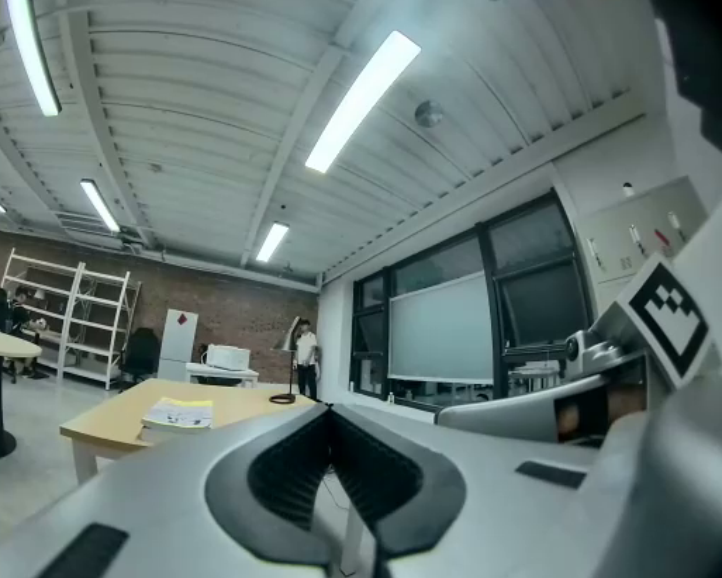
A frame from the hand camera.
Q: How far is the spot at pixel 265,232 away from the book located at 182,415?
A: 10.5 feet
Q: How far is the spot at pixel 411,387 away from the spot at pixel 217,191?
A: 12.2 feet
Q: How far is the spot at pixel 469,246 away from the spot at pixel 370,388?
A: 8.9 feet
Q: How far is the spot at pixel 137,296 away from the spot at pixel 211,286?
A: 5.0 feet
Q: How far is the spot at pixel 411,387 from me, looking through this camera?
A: 9.4 feet
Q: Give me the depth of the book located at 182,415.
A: 1.4 feet
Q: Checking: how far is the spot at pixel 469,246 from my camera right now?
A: 8.7 feet
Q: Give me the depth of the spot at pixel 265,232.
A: 10.4 feet
